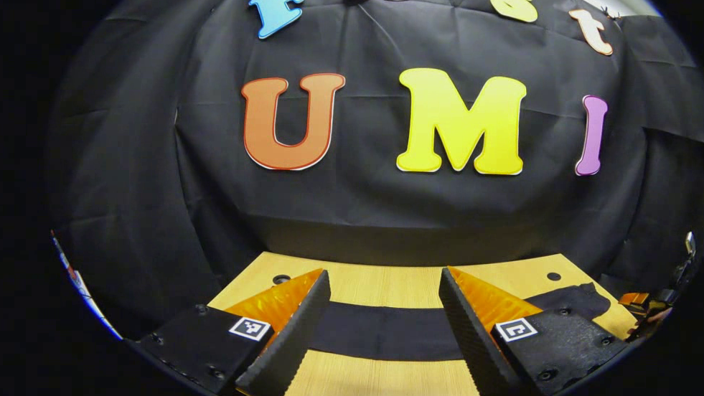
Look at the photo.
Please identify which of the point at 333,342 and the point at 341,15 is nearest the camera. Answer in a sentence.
I'd say the point at 333,342.

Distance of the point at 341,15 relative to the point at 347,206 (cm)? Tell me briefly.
Approximately 62.9 cm.

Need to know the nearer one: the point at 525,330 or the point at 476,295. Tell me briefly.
The point at 525,330, by the look of it.

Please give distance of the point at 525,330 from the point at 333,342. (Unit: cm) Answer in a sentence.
I get 45.9 cm.

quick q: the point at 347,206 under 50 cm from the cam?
no

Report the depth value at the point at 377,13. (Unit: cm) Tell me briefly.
42.9 cm or so.

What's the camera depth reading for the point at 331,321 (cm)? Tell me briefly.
Close to 46.1 cm.

